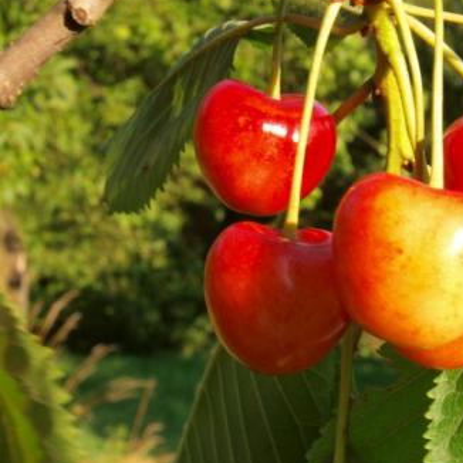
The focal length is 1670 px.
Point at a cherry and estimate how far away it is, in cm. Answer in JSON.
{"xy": [418, 259], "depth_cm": 21.1}
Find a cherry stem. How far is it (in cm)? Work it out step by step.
Pixel: (308, 118)
Edges: (286, 235), (334, 2)
Span in the image = sqrt((334 - 286)^2 + (235 - 2)^2) = 238 px
Actual span ≈ 3.4 cm
Distance from the camera = focal length * actual span / span in the image = 1670 * 3.4 / 238 = 23.9 cm
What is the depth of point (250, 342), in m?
0.232
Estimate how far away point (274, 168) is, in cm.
24.9
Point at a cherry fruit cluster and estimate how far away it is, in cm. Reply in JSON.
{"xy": [382, 230], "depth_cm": 21.1}
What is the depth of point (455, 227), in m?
0.211
